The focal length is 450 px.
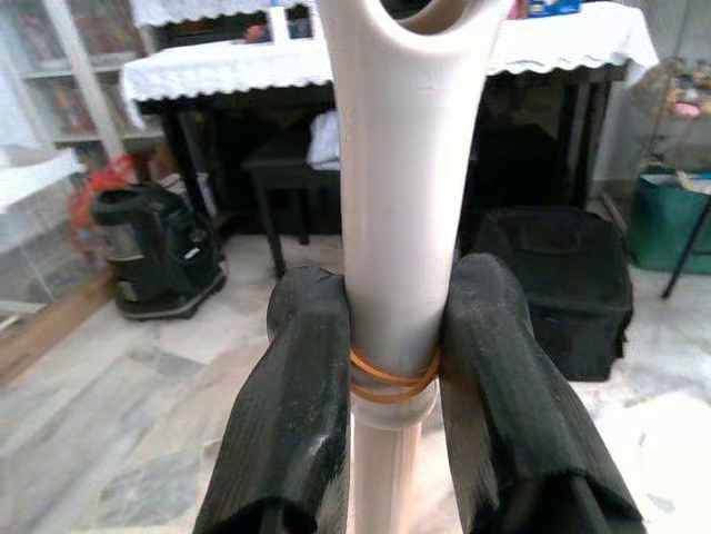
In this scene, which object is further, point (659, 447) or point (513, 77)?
point (513, 77)

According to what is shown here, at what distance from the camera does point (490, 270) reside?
9.0 centimetres

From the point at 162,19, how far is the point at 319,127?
28.81 inches

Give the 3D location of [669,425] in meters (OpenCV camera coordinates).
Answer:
(0.678, 0.356, 0.986)

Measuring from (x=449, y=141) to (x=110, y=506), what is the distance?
1162 mm

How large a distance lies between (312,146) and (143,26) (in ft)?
2.78

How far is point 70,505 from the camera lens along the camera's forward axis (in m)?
0.96

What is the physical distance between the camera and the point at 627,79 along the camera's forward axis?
108.3 centimetres

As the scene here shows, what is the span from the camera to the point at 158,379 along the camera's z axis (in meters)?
1.27

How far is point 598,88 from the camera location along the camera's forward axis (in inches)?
46.81

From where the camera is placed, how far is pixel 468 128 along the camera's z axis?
0.221 ft

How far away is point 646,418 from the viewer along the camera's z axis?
39.49 inches

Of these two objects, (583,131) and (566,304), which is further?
(583,131)

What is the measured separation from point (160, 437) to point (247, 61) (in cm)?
101.8

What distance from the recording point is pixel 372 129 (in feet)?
0.21

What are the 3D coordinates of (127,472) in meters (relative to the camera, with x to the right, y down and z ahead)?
(-0.520, 0.472, 1.016)

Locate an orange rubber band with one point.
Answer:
(392, 381)

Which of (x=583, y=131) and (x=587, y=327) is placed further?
(x=583, y=131)
